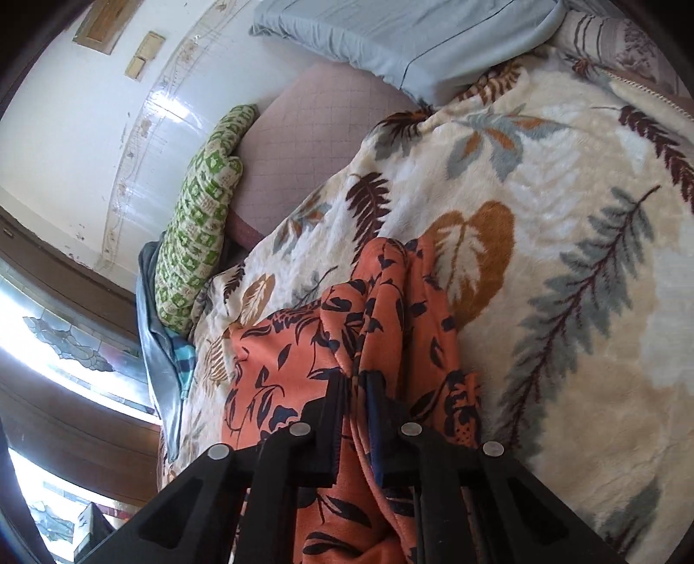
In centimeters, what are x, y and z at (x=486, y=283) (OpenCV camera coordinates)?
(10.5, -1.7, 19.0)

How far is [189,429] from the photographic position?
0.470 metres

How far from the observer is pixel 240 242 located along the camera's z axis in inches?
24.55

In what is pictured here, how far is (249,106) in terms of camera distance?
1.838ft

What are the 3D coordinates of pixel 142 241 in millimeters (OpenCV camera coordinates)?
(-950, -294, 908)

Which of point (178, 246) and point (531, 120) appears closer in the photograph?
point (531, 120)

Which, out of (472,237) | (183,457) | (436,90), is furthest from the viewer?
(183,457)

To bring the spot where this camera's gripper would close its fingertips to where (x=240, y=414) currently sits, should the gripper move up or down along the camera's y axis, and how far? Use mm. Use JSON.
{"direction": "down", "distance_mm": 50}

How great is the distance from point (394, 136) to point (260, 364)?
34.9cm

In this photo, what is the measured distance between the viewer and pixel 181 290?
581 millimetres

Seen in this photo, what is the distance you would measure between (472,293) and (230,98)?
0.818 m

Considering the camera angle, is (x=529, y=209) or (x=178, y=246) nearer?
(x=529, y=209)

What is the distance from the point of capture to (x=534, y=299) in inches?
6.01

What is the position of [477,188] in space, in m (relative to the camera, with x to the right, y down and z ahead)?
(0.124, -0.115, 0.225)

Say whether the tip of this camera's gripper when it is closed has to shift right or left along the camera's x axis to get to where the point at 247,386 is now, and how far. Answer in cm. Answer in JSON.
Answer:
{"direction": "left", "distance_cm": 8.6}

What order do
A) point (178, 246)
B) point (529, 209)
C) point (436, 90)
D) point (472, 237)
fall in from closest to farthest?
point (529, 209) < point (472, 237) < point (436, 90) < point (178, 246)

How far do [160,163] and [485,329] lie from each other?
3.402 feet

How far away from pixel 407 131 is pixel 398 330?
0.335m

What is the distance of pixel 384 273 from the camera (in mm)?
181

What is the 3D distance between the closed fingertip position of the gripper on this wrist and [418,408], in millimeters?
39

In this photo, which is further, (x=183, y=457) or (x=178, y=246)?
(x=178, y=246)

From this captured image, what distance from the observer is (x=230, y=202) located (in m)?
0.531

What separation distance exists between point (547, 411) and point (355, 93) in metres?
0.516

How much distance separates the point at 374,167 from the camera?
1.097ft

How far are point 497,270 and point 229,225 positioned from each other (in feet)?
1.936

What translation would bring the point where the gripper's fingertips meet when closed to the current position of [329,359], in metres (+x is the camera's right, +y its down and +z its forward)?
(-0.014, -0.006, 0.020)

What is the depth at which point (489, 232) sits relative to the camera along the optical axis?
20.3cm
